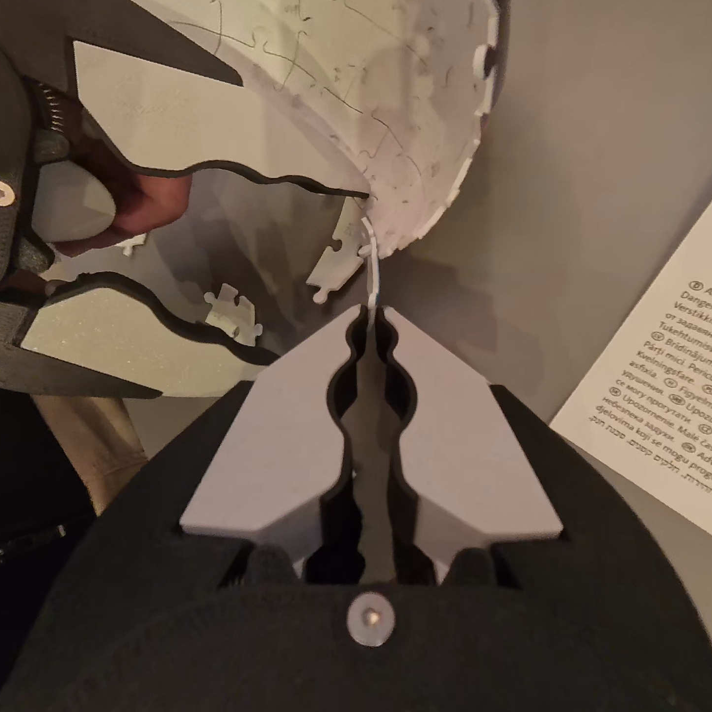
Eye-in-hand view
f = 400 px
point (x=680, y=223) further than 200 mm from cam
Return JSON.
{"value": false}
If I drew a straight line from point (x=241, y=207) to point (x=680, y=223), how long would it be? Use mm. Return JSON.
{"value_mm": 179}
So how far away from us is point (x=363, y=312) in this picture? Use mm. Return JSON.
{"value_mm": 124}
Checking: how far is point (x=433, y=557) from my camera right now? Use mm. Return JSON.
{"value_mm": 73}
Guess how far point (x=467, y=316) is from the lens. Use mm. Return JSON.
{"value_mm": 137}
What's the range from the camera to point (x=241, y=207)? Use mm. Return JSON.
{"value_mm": 200}
